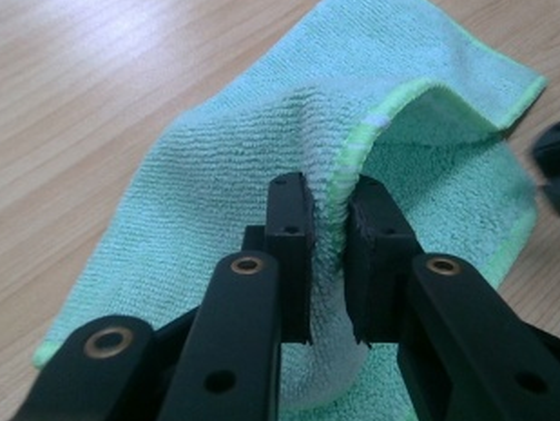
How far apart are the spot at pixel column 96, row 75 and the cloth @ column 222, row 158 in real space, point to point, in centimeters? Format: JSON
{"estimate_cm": 10.5}
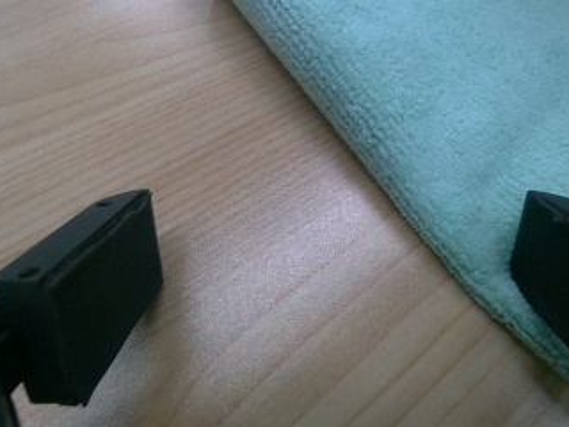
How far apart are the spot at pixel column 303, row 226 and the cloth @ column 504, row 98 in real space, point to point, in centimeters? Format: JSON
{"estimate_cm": 6.6}
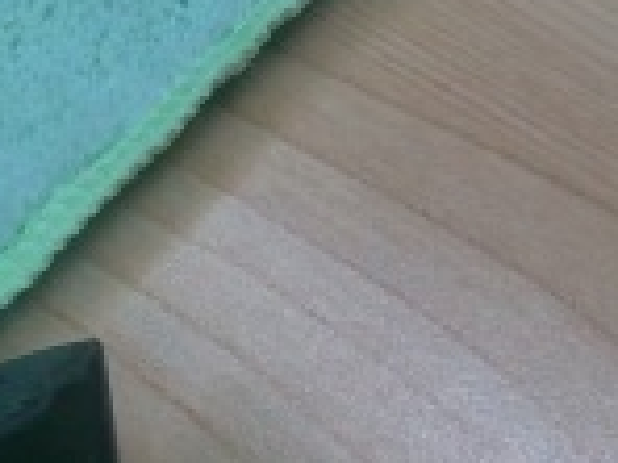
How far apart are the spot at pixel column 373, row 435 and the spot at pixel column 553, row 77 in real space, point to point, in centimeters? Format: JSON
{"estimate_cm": 5.6}
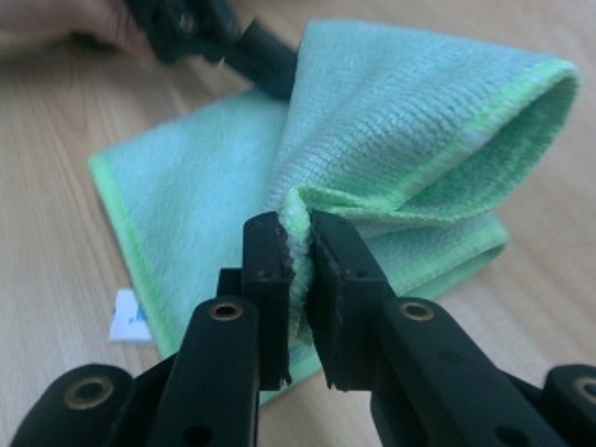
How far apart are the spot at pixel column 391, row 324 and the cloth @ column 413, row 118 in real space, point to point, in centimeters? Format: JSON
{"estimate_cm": 4.8}
